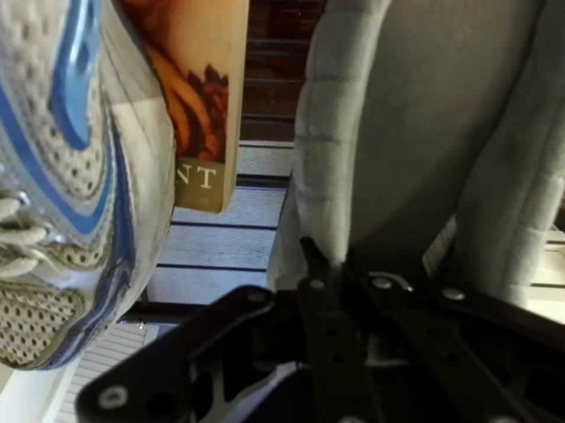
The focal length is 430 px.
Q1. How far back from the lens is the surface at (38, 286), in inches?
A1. 5.4 in from the camera.

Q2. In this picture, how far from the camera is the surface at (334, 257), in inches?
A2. Looks like 6.1 in.

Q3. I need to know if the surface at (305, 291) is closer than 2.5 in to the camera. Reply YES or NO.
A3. NO

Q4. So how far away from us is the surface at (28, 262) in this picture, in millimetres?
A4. I'd estimate 123 mm.

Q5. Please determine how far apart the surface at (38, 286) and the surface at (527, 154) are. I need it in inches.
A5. I'd say 6.5 in.

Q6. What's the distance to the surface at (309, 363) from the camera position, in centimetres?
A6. Estimated at 8.8 cm.

